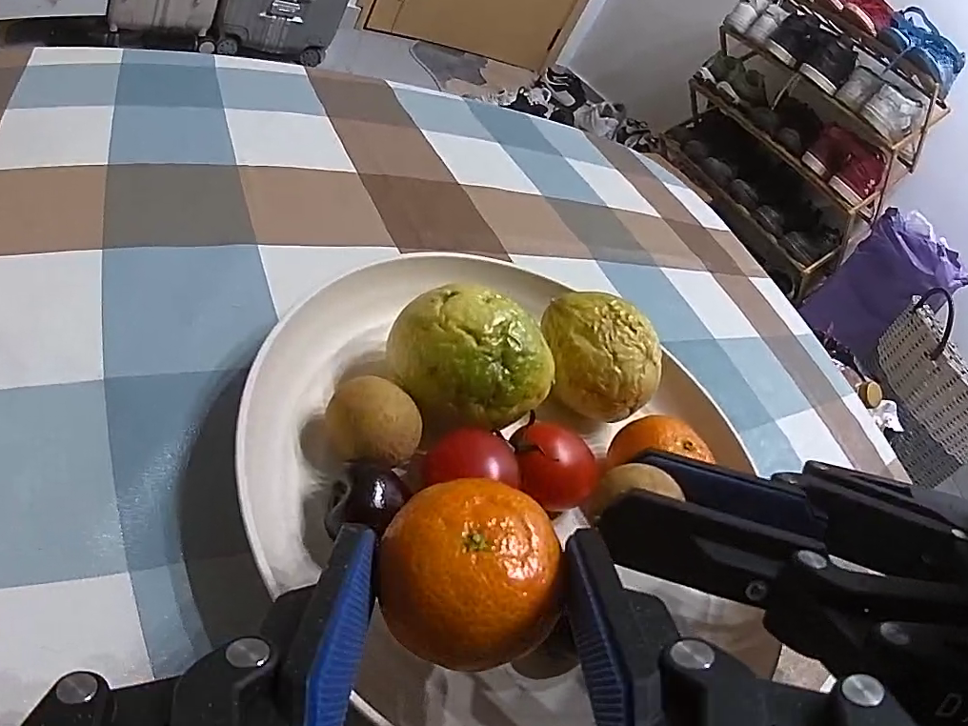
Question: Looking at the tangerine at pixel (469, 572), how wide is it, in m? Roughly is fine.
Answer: 0.04

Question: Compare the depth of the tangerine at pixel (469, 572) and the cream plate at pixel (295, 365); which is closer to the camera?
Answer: tangerine

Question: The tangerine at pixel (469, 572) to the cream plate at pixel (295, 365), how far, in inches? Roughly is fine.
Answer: 4

